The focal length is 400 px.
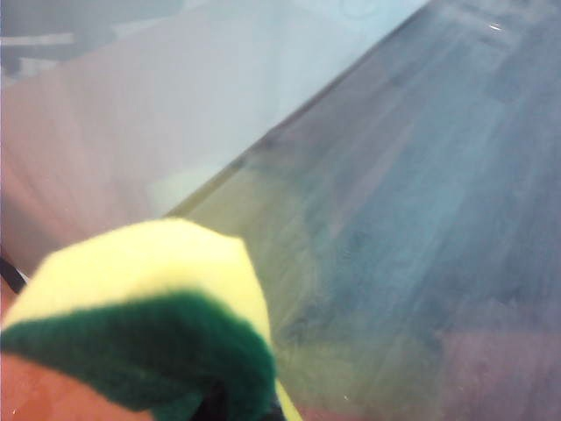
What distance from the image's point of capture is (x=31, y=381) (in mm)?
241

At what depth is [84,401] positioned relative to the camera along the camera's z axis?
0.24 m
